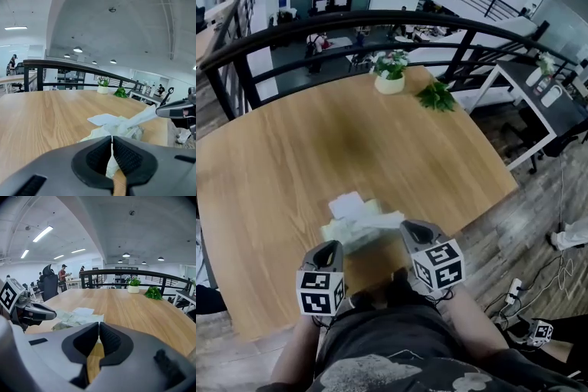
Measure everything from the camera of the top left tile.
(1) How much farther off is the spot at (x=136, y=45) than the spot at (x=142, y=143)? Spell it out.
Solution: Three hundred twenty-seven centimetres.
(2) what is distance of the wipe located at (x=141, y=117) to the camera
Spell it out.
Solution: Seventeen centimetres.
(3) Identify the one closer to the camera: the spot at (x=145, y=45) or the spot at (x=134, y=53).
Solution: The spot at (x=145, y=45).
(4) Check whether the distance from the camera to the spot at (x=110, y=110) exceeds 61 centimetres. Reply YES or NO.
Solution: NO.
